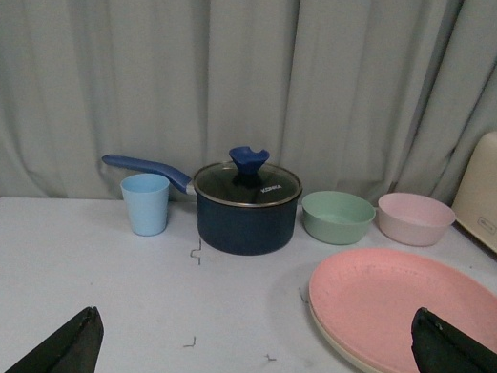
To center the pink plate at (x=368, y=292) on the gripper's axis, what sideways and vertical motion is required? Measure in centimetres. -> 19.4 centimeters to the right, then 25.0 centimeters down
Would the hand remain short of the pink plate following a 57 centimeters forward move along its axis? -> No
